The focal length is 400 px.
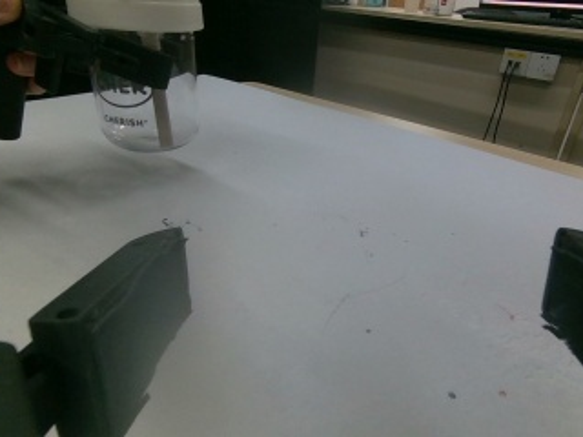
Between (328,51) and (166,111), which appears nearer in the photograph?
(166,111)

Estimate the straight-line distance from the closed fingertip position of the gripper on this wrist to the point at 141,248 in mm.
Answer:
57

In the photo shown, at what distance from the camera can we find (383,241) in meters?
0.256

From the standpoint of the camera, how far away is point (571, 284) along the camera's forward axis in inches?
3.04

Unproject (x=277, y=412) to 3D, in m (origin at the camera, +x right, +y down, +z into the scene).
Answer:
(-0.005, 0.074, 0.152)

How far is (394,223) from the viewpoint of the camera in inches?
10.89

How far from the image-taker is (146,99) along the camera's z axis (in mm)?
289

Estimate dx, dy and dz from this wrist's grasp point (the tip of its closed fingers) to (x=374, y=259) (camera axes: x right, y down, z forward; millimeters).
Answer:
(31, 19, 128)

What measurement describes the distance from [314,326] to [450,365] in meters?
0.065

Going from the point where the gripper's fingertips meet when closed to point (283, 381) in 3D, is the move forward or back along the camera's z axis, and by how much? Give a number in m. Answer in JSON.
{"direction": "forward", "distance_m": 0.053}

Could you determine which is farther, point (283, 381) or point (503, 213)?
point (503, 213)

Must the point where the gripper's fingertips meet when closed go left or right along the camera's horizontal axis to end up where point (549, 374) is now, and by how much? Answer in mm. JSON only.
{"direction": "right", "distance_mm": 95}

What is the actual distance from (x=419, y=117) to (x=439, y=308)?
4.868 feet

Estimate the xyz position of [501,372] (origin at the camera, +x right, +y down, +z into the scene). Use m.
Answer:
(0.093, 0.068, 0.166)

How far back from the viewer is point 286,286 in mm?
216

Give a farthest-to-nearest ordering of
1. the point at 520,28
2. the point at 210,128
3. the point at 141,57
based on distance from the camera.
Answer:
1. the point at 520,28
2. the point at 210,128
3. the point at 141,57

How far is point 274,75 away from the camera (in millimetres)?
1423

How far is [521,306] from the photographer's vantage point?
202mm

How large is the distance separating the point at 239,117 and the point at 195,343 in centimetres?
34.5

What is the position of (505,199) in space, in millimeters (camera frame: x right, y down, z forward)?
(178, -16, 312)

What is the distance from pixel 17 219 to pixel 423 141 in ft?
1.211

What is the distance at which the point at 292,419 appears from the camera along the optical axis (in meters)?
0.149

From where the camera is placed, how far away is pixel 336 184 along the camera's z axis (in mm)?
327

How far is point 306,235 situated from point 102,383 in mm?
200

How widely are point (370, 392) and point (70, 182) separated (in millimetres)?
276

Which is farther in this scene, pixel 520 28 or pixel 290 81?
pixel 290 81

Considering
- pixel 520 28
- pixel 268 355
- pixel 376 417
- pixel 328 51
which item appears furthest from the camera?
pixel 328 51
